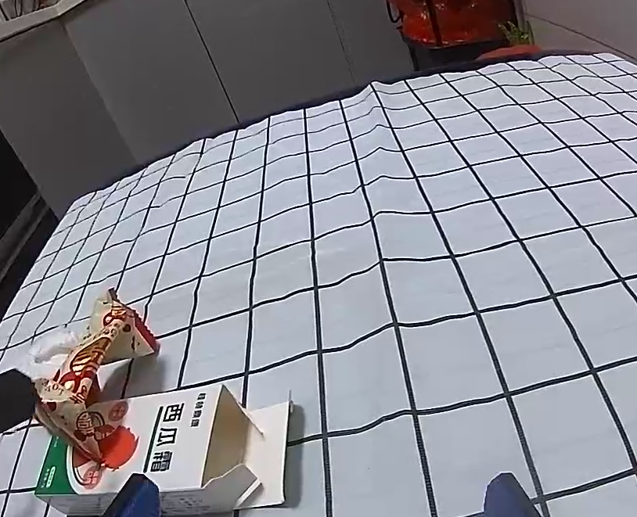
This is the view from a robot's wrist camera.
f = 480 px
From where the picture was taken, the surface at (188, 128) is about 1.4 meters away.
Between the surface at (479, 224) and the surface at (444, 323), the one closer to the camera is the surface at (444, 323).
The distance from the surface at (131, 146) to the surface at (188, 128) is 0.2 meters.
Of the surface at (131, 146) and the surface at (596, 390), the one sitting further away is the surface at (131, 146).
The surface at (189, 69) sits 1.3 meters from the camera.
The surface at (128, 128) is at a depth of 1.4 meters.
